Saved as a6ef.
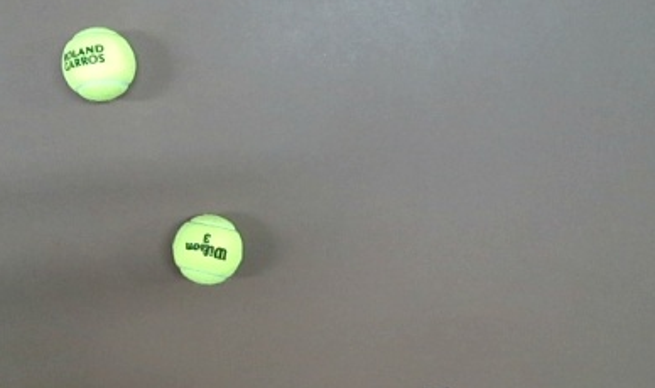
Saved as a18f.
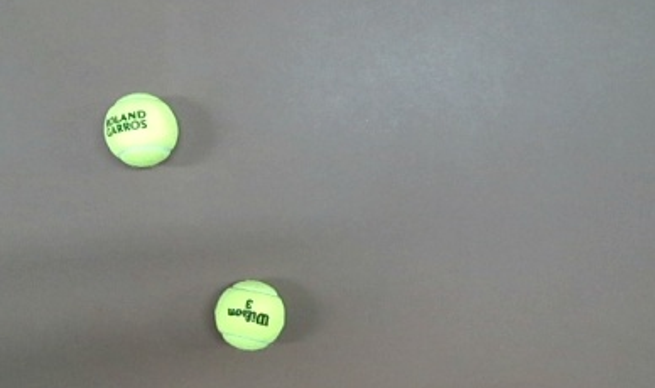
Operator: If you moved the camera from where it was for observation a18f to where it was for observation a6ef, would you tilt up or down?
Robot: Down
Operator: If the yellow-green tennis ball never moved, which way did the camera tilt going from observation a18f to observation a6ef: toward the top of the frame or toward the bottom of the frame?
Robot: Toward the bottom of the frame
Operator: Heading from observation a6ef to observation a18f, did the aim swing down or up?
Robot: Up
